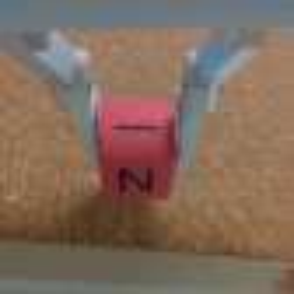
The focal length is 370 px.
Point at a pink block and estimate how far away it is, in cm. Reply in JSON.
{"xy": [138, 152], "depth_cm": 18.9}
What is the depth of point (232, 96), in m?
0.334
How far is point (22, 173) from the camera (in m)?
0.216
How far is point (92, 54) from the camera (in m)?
0.327
